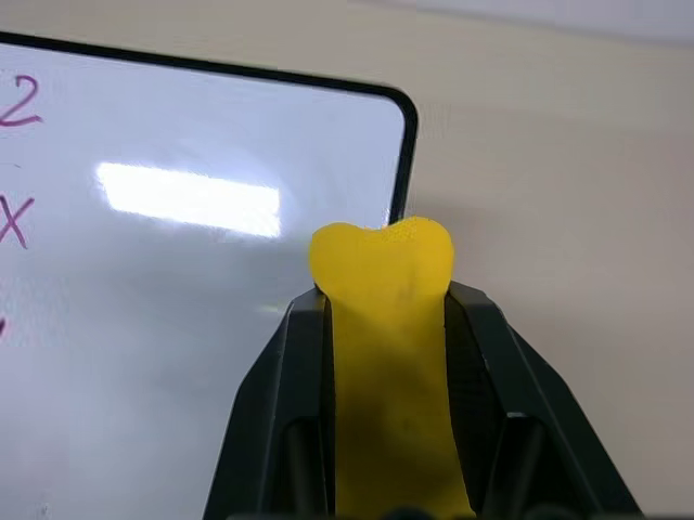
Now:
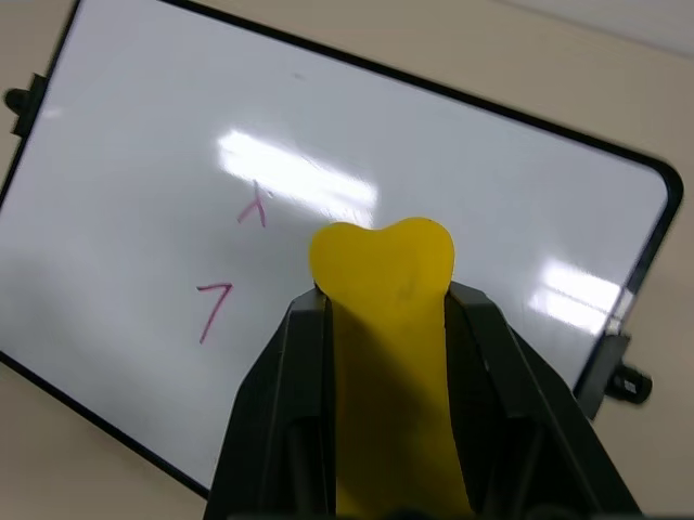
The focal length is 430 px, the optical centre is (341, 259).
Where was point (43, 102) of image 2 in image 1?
out of view
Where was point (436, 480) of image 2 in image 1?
on the gripper
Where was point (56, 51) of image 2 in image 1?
out of view
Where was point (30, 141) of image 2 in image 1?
out of view
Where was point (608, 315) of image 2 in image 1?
hidden
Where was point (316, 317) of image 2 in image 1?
on the gripper
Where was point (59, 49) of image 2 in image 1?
out of view
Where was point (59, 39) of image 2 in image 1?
out of view
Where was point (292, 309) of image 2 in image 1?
on the gripper
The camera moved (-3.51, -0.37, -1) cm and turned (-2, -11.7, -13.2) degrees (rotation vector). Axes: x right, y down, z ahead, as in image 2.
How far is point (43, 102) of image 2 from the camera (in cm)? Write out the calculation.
Match in image 1: out of view, so can't triangulate
Estimated depth ~ 21.6 cm
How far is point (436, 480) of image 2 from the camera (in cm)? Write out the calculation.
Match in image 1: it moves with the camera, so can't triangulate
Estimated depth ~ 8.7 cm
